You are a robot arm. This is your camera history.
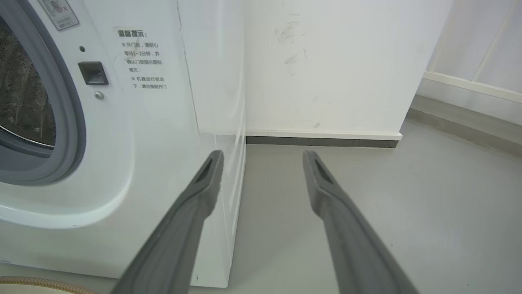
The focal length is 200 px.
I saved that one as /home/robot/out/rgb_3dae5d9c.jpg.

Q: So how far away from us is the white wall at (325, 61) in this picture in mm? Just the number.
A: 731
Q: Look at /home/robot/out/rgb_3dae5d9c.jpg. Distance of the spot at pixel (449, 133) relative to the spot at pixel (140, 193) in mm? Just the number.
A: 1396
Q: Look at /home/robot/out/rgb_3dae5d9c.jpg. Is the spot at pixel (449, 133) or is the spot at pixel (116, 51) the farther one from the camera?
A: spot at pixel (449, 133)
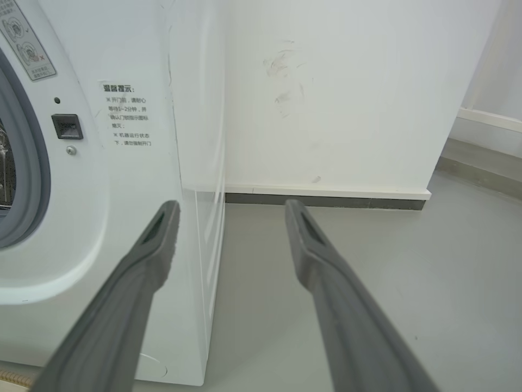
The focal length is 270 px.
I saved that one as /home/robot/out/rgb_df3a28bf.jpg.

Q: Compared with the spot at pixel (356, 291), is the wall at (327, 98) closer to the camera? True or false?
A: false
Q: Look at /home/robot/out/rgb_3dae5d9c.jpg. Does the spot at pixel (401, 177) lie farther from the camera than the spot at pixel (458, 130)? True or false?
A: false
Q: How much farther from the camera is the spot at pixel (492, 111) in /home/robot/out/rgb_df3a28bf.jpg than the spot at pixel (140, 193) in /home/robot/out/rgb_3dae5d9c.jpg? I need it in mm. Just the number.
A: 1011
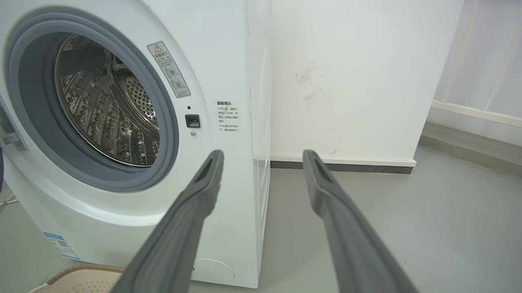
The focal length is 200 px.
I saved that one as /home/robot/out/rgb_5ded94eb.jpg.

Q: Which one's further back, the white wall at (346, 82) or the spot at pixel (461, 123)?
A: spot at pixel (461, 123)
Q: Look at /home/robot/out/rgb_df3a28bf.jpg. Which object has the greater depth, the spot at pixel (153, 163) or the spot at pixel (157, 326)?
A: spot at pixel (157, 326)
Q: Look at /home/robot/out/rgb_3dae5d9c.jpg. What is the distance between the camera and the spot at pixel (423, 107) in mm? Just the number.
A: 1191
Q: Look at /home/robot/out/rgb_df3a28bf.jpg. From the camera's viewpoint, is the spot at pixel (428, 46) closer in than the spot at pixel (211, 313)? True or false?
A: false
